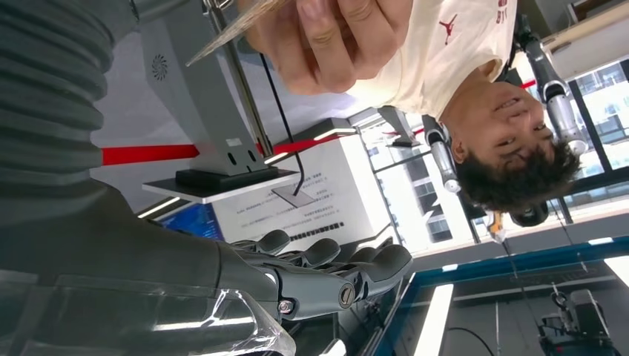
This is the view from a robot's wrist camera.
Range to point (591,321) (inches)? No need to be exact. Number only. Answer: 60
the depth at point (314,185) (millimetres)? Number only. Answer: 5481
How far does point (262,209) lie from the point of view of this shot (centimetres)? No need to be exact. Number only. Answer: 593
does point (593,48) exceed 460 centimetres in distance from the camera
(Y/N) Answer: N
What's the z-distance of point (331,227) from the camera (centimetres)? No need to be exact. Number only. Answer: 547
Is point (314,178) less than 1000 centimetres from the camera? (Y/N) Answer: Y
